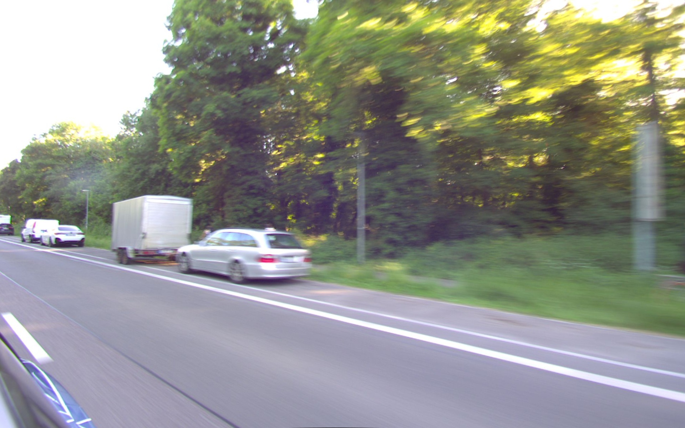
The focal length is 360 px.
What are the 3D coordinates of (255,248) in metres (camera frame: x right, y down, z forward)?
(-2.06, 0.86, 8.94)

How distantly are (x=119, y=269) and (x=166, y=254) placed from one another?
69.4 inches

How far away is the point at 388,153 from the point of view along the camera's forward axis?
14563mm

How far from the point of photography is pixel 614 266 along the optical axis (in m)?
10.4

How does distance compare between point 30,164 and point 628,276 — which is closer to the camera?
point 628,276

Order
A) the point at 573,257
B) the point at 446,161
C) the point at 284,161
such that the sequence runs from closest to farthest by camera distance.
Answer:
the point at 573,257 < the point at 446,161 < the point at 284,161

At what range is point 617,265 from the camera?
33.5 feet

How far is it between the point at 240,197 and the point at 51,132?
159 feet

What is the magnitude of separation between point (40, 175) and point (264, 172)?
147ft

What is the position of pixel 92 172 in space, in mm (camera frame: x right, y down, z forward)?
(-33291, -5385, 48467)

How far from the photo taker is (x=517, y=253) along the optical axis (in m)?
11.5

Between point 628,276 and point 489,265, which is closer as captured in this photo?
point 628,276

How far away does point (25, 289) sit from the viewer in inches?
316

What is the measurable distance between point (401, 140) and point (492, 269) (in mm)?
6266

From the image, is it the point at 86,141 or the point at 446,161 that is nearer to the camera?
the point at 446,161

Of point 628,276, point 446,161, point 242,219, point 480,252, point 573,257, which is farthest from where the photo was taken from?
point 242,219

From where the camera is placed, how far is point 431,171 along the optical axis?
14208 millimetres

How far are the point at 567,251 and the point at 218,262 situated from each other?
1063 centimetres

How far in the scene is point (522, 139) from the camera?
17.0 m

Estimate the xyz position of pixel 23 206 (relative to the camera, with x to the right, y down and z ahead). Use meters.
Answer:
(-49.22, -1.01, 55.87)

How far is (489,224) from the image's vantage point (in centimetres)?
1634

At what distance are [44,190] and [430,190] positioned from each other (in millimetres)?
58115

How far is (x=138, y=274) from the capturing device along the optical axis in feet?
35.8
